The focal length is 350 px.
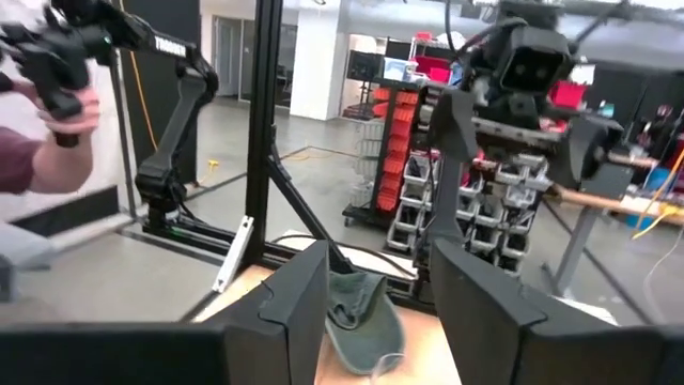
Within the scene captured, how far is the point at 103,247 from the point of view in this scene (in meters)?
2.08

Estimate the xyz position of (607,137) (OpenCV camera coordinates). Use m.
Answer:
(0.234, -0.051, 0.302)

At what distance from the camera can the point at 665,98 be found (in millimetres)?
3560

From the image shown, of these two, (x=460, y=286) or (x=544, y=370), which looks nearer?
(x=544, y=370)

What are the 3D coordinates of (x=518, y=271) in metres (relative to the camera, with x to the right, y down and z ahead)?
(1.153, 0.502, 2.258)

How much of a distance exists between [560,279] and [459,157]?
2.57 m

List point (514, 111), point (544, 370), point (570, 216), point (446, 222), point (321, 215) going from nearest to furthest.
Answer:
1. point (544, 370)
2. point (514, 111)
3. point (446, 222)
4. point (321, 215)
5. point (570, 216)

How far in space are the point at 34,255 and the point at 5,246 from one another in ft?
0.17

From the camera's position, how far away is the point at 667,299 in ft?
8.00

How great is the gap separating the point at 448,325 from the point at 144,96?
2628mm

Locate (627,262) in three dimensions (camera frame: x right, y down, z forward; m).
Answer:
(2.448, 0.584, 2.940)

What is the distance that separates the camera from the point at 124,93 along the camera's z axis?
214.2cm

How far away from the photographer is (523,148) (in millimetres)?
331

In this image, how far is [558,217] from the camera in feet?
12.08

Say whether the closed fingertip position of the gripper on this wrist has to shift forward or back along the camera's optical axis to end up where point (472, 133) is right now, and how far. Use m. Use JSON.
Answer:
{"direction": "forward", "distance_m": 0.182}

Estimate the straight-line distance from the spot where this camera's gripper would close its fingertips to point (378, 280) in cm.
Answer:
55.7

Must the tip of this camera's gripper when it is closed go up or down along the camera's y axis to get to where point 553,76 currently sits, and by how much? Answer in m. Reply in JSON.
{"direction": "up", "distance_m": 0.125}

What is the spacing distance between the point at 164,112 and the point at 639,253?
4203mm

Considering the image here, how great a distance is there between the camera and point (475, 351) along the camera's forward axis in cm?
7.6

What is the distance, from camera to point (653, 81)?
141.69 inches

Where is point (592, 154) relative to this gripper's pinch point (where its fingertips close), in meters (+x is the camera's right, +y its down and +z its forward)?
(0.210, -0.054, 0.194)

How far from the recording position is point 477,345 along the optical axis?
75mm

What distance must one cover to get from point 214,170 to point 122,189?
122.8 cm

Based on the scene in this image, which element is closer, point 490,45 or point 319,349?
point 319,349

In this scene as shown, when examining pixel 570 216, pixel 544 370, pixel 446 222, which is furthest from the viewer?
pixel 570 216

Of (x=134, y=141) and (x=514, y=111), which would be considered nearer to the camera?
(x=514, y=111)

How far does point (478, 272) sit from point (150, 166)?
77.7 cm
